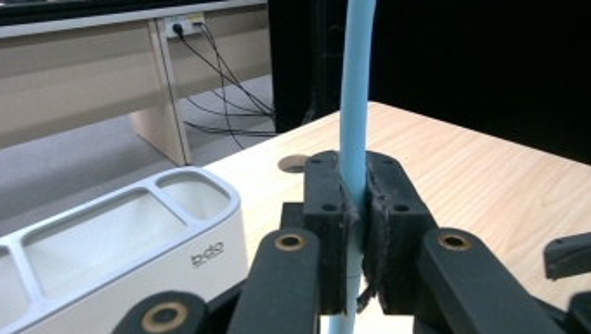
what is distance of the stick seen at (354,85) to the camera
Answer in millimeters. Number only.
87
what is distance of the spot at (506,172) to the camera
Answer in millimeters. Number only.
439
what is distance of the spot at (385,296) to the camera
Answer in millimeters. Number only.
83
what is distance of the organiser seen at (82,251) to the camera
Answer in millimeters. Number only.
240
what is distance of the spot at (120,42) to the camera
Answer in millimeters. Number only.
1365
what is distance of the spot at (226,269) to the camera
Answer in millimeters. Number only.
235
